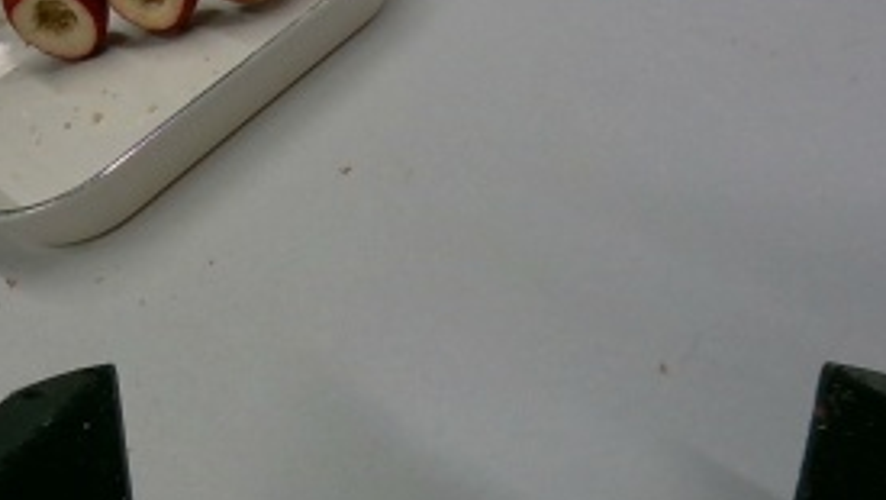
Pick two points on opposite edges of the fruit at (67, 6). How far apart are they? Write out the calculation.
True size ≈ 3.0 cm
Edge pixels: (4, 6), (107, 6)
Size in the image = 107 − 4 = 103 px
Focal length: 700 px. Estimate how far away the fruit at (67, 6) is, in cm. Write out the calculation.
Distance = focal length × true size ÷ size in the image = 700 × 3.0 ÷ 103 = 20.4 cm
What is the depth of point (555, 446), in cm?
12.1
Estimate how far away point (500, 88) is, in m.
0.180
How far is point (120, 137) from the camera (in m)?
0.200
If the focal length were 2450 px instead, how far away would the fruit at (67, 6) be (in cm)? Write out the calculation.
Distance = focal length × true size ÷ size in the image = 2450 × 3.0 ÷ 103 = 71.4 cm
